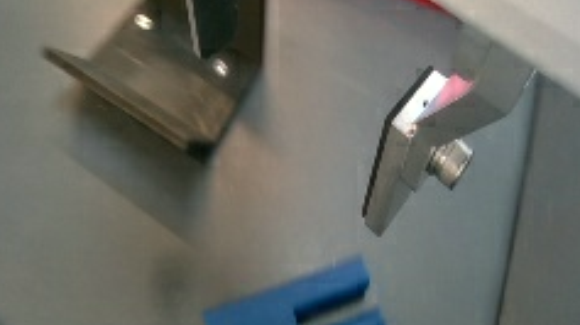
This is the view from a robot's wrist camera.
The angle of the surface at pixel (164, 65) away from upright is 90°.
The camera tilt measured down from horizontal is 53°.
